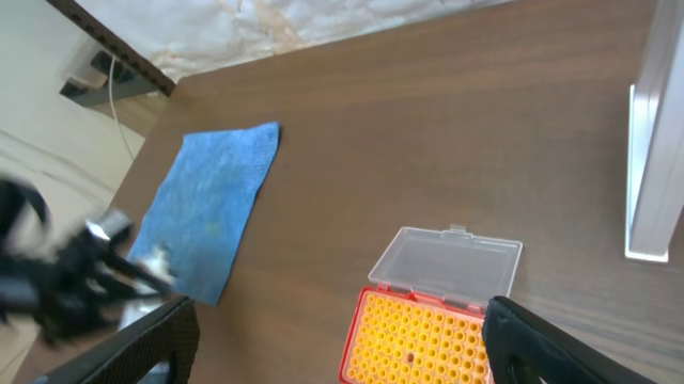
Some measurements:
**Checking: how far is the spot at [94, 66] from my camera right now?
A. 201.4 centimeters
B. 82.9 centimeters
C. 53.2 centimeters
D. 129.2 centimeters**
D.

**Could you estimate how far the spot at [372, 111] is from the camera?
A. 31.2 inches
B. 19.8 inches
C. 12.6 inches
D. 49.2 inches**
B.

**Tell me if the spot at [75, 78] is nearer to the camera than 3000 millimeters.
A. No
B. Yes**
B.

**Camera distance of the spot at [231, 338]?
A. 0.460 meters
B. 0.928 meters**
A.

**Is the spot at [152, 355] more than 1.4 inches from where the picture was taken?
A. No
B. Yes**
B.

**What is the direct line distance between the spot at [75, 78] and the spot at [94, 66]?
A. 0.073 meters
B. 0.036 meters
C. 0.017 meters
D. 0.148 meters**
D.

